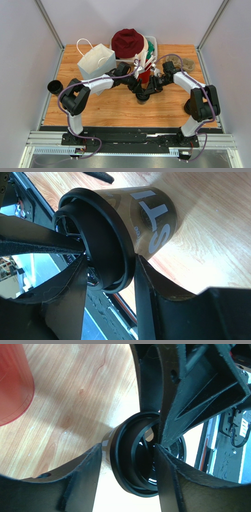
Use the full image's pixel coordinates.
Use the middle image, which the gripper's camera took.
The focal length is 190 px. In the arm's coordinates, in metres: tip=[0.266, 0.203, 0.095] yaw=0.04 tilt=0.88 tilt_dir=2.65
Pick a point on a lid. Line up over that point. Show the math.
Lid: at (101, 234)
Spot straight below the gripper: (109, 258)
Gap right in the image ≈ -0.002 m
Gap up in the image ≈ 0.022 m
Image right, in the arm's axes = (cos(yaw), sin(yaw)) = (cos(0.04), sin(0.04)) = (0.999, 0.040)
Image up, in the arm's axes = (-sin(yaw), cos(yaw)) = (-0.040, 0.999)
Move = gap right × image right + gap up × image up = -0.002 × (0.999, 0.040) + 0.022 × (-0.040, 0.999) = (-0.003, 0.022) m
New position = tip + move = (0.266, 0.203) + (-0.003, 0.022) = (0.263, 0.225) m
Length of the move = √((-0.003)² + 0.022²) = 0.022 m
Lined up before the move (within 0.02 m)? 0.022 ≥ 0.02, so no
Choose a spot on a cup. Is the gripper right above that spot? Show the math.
Cup: at (151, 217)
Spot straight below the gripper: (109, 258)
Gap right in the image ≈ -0.001 m
Gap up in the image ≈ 0.019 m
Image right, in the arm's axes = (cos(yaw), sin(yaw)) = (cos(0.04), sin(0.04)) = (0.999, 0.040)
Image up, in the arm's axes = (-sin(yaw), cos(yaw)) = (-0.040, 0.999)
Move = gap right × image right + gap up × image up = -0.001 × (0.999, 0.040) + 0.019 × (-0.040, 0.999) = (-0.002, 0.019) m
New position = tip + move = (0.266, 0.203) + (-0.002, 0.019) = (0.264, 0.222) m
Length of the move = √((-0.002)² + 0.019²) = 0.019 m
Lined up (within 0.02 m)? 0.019 < 0.02, so yes
